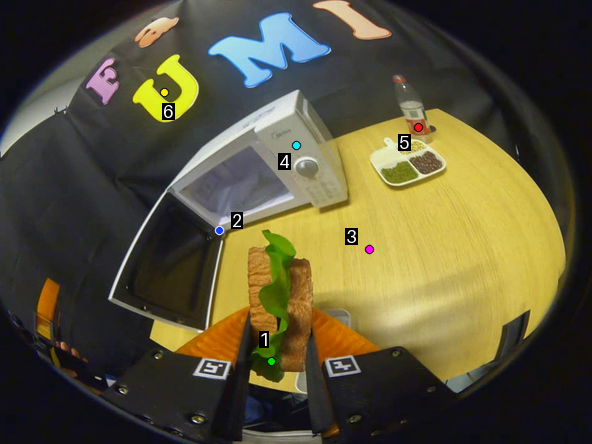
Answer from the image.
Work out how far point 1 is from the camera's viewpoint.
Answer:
Roughly 94 mm from the viewpoint.
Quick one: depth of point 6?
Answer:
Roughly 477 mm from the viewpoint.
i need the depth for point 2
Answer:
Roughly 568 mm from the viewpoint.
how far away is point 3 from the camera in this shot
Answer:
The camera is 330 mm from point 3.
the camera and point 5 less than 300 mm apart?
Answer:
no
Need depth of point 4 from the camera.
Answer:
It's roughly 310 mm from the lens.
